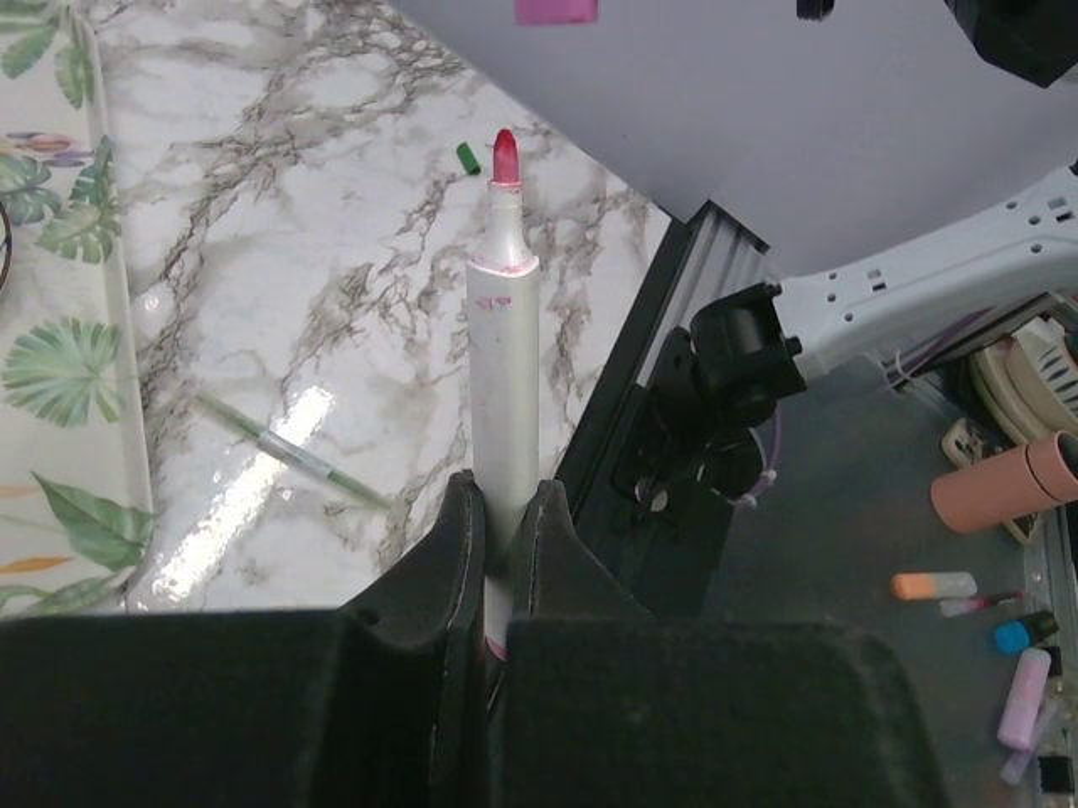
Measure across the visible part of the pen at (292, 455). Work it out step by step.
Physical size: about 13.4 cm
Edges: (197, 399), (383, 508)
Size in pixels = sqrt((383 - 197)^2 + (508 - 399)^2) = 216 px
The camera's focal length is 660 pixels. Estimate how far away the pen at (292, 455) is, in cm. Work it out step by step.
Distance from the camera = focal length * physical size / size in pixels = 660 * 13.4 / 216 = 40.9 cm
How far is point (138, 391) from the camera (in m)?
0.38
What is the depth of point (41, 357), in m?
0.37
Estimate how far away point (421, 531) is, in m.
0.44
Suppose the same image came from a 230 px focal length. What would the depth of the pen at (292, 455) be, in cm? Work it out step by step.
Distance from the camera = focal length * physical size / size in pixels = 230 * 13.4 / 216 = 14.3 cm
